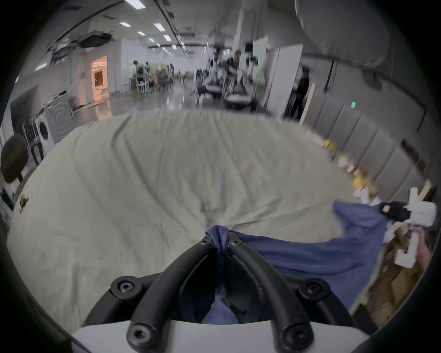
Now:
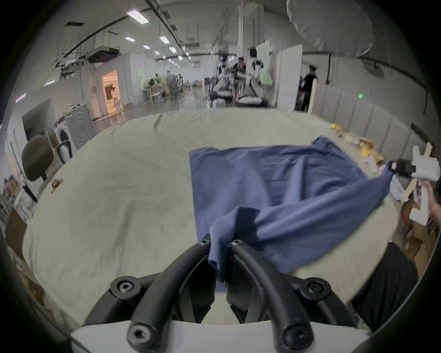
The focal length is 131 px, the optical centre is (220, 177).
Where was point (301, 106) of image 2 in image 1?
[291, 110]
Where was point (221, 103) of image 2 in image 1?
[208, 99]
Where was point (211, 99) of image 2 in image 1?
[199, 94]
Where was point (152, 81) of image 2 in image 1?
[141, 69]
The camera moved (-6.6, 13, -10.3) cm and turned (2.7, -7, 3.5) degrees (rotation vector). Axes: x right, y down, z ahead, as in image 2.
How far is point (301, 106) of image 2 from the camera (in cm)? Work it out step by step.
Same point in image 1: (291, 110)
Lens distortion: too large to triangulate
Depth by eye ~ 318.4 cm
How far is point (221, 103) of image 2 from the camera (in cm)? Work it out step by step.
Same point in image 1: (208, 99)
Lens distortion: too large to triangulate
Depth by eye ~ 304.6 cm
